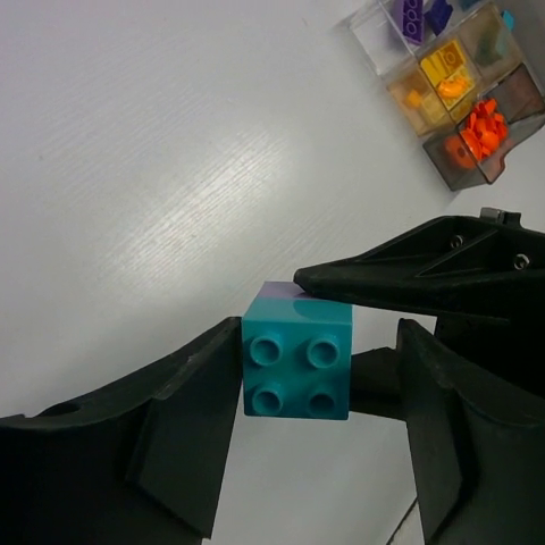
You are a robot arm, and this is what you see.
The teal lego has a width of 31 mm.
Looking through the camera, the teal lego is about 128 mm away.
